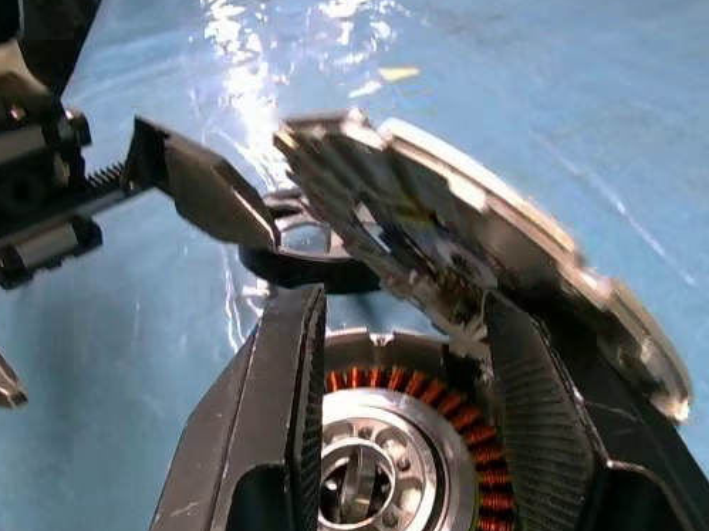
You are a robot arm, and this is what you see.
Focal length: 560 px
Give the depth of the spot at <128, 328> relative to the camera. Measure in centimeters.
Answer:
I'd estimate 24.5 cm.
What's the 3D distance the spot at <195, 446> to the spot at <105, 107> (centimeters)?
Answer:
Somewhere around 46.7 cm.
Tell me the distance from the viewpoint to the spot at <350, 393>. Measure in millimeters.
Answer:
I'd estimate 159 mm.
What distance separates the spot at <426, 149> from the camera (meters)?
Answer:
0.087 m from the camera.
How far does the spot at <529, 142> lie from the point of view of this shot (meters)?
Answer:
Estimated at 0.299 m.
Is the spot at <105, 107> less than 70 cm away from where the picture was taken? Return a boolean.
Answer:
true
